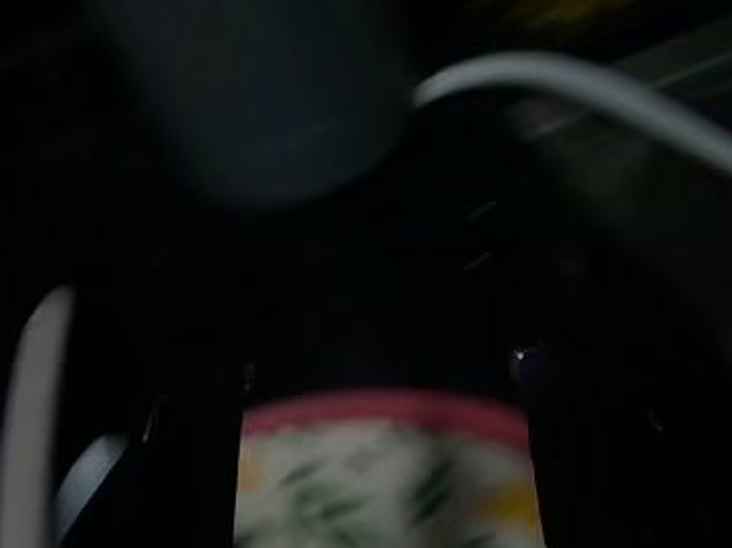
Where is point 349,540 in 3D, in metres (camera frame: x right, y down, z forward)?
(-0.004, 0.072, 0.217)

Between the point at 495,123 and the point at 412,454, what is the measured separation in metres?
0.164

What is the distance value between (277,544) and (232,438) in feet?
0.453

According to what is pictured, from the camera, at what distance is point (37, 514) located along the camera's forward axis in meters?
0.219

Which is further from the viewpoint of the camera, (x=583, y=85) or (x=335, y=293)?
(x=583, y=85)

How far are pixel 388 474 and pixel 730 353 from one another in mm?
111

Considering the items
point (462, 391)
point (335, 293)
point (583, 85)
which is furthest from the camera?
point (583, 85)

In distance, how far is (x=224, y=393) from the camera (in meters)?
0.099

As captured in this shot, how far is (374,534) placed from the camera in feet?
0.711

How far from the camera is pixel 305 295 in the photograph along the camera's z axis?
0.294 metres

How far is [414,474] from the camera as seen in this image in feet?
0.734

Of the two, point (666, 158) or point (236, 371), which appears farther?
point (666, 158)

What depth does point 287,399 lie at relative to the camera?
10.33 inches

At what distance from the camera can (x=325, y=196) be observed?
0.328 m

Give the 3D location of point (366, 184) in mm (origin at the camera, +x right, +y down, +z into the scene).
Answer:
(0, -37, 328)

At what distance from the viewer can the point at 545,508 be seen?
0.287ft

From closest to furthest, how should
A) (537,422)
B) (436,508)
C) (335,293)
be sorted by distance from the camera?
(537,422) → (436,508) → (335,293)

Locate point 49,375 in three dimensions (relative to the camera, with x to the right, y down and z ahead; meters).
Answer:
(-0.105, 0.034, 0.260)

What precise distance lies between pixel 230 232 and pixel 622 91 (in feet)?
0.556

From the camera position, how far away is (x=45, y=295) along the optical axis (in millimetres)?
321

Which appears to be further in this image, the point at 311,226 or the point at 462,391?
the point at 311,226

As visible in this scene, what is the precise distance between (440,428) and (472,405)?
0.011m

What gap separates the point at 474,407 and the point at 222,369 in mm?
136
